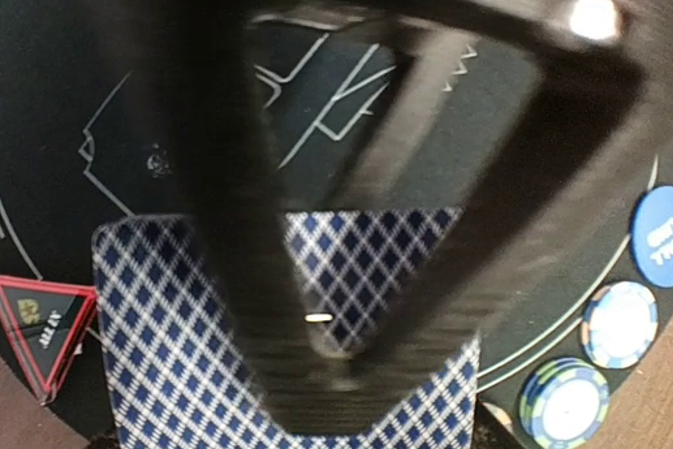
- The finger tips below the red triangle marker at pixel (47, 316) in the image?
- yes
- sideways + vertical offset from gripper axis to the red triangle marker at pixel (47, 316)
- 11.7 cm to the left and 4.6 cm down
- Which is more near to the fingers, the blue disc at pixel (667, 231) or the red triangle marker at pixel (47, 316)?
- the red triangle marker
